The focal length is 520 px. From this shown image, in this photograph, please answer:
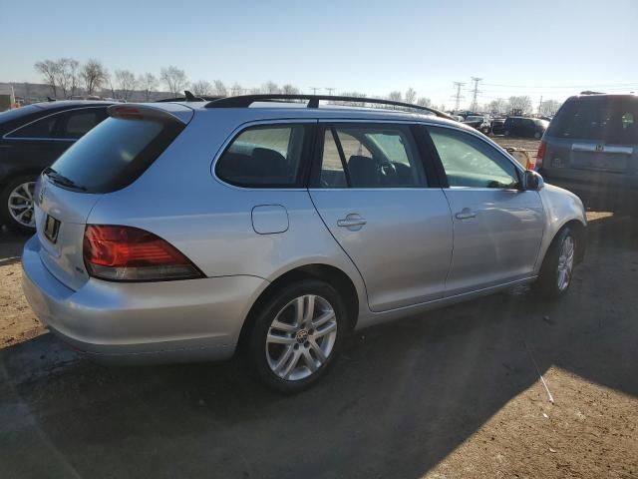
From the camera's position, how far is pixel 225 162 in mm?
2742

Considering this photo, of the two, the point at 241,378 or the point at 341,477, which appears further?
the point at 241,378

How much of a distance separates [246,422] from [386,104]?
7.93 ft

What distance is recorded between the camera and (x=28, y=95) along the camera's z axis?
259 ft

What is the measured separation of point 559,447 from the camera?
2.75 meters

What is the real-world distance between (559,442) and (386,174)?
1.87 m

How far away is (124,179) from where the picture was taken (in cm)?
255

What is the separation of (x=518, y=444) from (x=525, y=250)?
191cm

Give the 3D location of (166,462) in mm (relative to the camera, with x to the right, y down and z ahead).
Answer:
(-734, 1076, 2500)

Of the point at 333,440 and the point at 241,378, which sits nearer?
the point at 333,440

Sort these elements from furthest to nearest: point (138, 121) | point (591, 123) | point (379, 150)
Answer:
point (591, 123)
point (379, 150)
point (138, 121)

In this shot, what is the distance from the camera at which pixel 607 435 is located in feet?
9.43

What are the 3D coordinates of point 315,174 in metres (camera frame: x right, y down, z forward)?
(-0.02, -0.38, 3.04)

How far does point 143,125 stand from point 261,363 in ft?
4.87

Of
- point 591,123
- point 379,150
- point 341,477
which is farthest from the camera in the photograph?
point 591,123

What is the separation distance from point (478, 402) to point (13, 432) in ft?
8.49

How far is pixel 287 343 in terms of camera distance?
118 inches

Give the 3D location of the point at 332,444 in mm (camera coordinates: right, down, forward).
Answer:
(70, 1066, 2693)

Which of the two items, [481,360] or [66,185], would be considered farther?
[481,360]

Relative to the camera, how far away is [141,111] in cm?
296

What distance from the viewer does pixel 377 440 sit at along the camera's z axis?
2734 mm

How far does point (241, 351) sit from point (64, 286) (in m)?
0.99

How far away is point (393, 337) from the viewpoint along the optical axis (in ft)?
13.1
